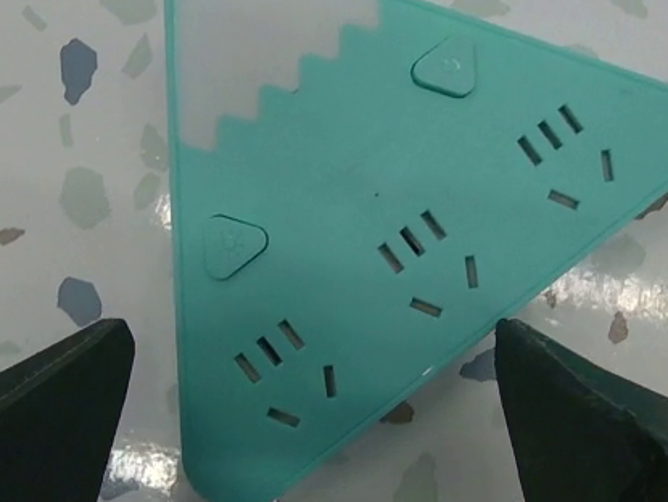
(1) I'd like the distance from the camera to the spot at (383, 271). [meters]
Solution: 0.145 m
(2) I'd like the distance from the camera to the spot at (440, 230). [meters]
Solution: 0.146 m
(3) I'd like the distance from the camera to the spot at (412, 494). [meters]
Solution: 0.170 m
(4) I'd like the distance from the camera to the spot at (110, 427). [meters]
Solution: 0.137 m
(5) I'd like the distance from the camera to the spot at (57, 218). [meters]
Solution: 0.191 m
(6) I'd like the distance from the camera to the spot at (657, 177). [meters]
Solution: 0.147 m
